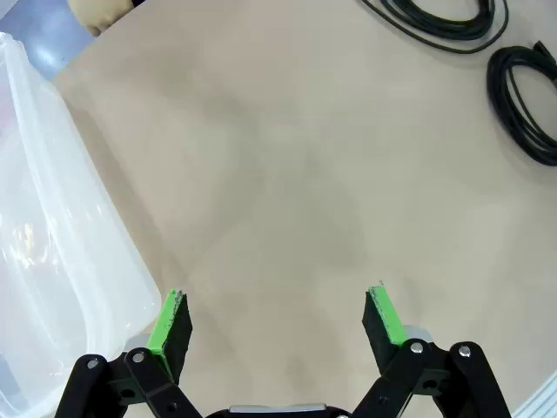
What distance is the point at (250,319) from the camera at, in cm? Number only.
24.1

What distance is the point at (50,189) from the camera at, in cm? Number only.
15.2

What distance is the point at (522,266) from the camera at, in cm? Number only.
21.8

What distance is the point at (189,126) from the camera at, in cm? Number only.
26.5

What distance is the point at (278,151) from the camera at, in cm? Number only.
25.3

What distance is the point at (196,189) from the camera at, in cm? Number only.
25.8

